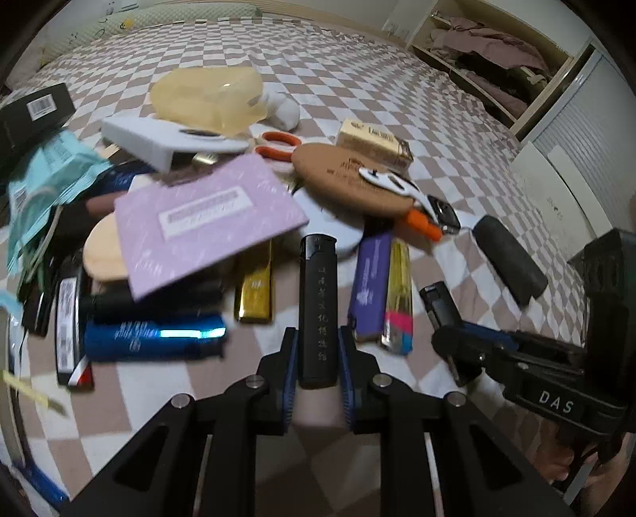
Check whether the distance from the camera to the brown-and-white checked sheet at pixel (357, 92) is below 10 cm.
no
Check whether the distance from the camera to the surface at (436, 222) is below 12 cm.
no
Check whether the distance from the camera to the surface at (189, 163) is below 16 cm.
yes
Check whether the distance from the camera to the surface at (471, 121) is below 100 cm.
yes
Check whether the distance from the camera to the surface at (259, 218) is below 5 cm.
no
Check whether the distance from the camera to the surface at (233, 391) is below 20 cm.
yes
